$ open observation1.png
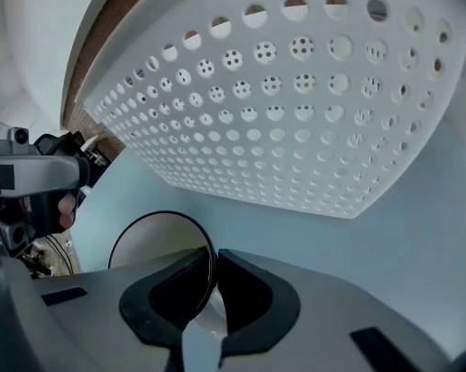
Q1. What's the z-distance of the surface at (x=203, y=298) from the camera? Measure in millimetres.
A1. 89 millimeters

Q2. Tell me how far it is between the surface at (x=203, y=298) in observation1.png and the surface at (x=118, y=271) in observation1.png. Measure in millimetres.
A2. 65 millimeters

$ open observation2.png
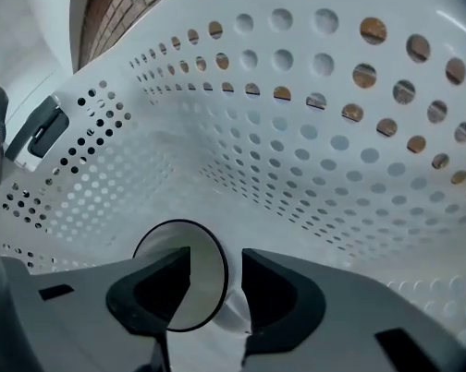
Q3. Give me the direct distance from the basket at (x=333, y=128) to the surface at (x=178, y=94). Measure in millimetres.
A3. 111 millimeters

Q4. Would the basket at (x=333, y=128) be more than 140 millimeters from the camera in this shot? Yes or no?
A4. No

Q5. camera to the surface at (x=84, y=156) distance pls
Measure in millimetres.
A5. 104 millimeters

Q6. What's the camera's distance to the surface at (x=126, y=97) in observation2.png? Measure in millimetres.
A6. 115 millimeters

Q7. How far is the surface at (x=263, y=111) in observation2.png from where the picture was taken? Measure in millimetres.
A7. 71 millimeters

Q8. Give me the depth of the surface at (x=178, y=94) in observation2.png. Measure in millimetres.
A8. 96 millimeters

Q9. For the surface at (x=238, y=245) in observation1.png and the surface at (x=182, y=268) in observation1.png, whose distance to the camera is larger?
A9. The surface at (x=238, y=245) in observation1.png

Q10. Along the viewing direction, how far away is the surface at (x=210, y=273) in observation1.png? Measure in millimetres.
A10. 99 millimeters

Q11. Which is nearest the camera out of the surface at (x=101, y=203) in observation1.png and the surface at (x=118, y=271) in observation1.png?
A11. The surface at (x=118, y=271) in observation1.png

